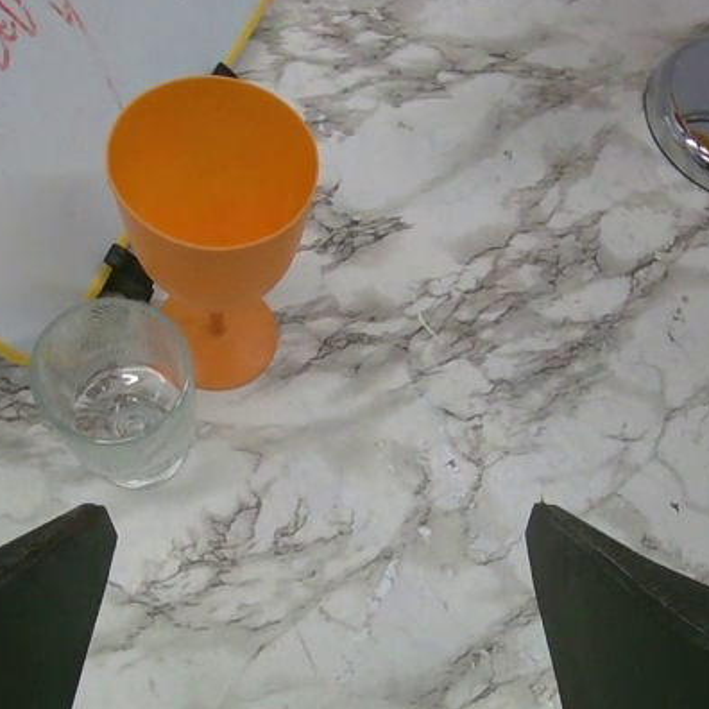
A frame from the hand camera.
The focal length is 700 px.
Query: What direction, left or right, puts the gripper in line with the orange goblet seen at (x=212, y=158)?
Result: Left, I think.
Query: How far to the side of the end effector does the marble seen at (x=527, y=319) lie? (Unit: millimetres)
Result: Roughly 127 millimetres to the right for the marble seen at (x=527, y=319).
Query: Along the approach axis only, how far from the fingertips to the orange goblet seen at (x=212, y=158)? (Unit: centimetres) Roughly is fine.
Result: Something like 22 centimetres.
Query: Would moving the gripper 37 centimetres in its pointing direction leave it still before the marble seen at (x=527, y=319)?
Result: no
